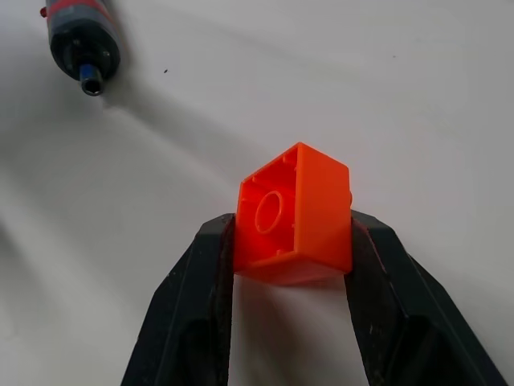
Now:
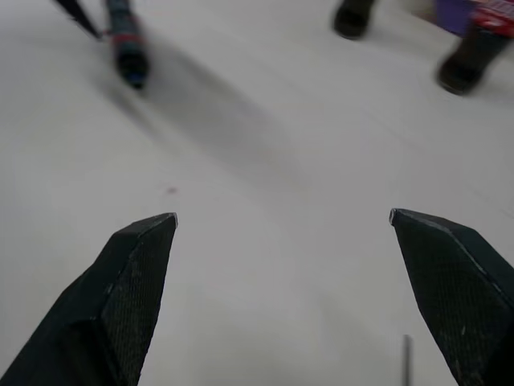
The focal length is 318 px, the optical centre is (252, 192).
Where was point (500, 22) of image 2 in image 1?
out of view
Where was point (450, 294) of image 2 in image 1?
on the gripper
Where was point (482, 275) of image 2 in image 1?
on the gripper
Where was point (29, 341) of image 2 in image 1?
on the gripper
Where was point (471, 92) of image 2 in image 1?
out of view
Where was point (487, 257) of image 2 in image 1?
on the gripper
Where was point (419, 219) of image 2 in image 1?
on the gripper
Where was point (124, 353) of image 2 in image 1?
on the gripper
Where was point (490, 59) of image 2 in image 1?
out of view
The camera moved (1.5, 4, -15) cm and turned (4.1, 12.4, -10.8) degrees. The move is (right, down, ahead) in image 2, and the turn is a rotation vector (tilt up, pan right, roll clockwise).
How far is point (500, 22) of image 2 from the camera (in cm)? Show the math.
In image 1: out of view, so can't triangulate
Depth by eye ≈ 36.0 cm
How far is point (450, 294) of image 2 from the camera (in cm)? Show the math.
In image 1: it moves with the camera, so can't triangulate
Depth by eye ≈ 7.2 cm
